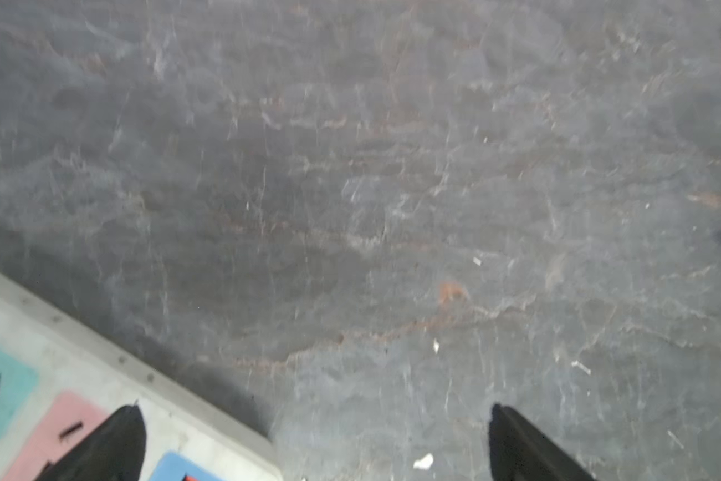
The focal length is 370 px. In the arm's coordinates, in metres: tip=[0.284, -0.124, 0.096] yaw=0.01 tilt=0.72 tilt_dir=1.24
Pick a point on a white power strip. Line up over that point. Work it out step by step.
White power strip: at (30, 338)
Spot straight below the gripper: (261, 362)
Error right in the image ~ -0.086 m
Error up in the image ~ 0.016 m
Image right, in the arm's axes = (cos(yaw), sin(yaw)) = (cos(0.01), sin(0.01)) = (1.000, 0.010)
Image up, in the arm's axes = (-sin(yaw), cos(yaw)) = (-0.010, 1.000)
Move = error right * image right + error up * image up = -0.086 * (1.000, 0.010) + 0.016 * (-0.010, 1.000) = (-0.086, 0.015) m
Target = tip + move = (0.284, -0.124) + (-0.086, 0.015) = (0.198, -0.109) m
Length of the move = sqrt((-0.086)**2 + 0.015**2) = 0.087 m
Lined up to begin with (within 0.02 m)? 0.087 >= 0.02, so no
